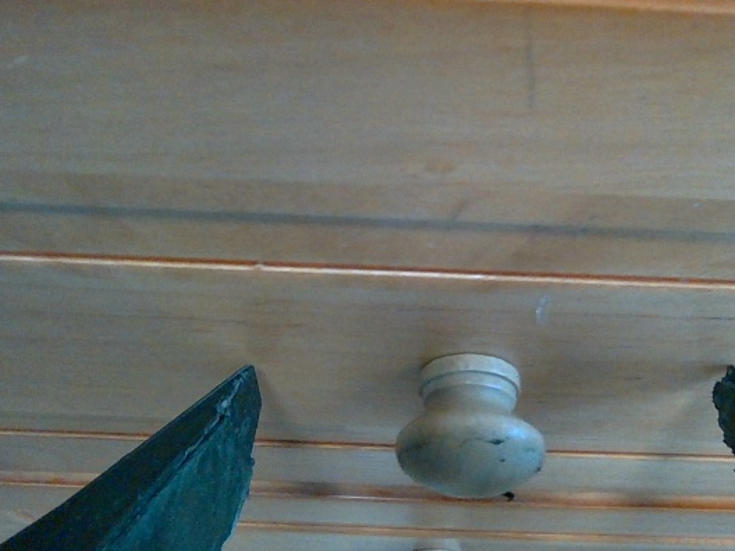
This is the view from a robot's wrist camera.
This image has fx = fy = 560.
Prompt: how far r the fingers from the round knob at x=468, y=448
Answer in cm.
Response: approximately 1.9 centimeters

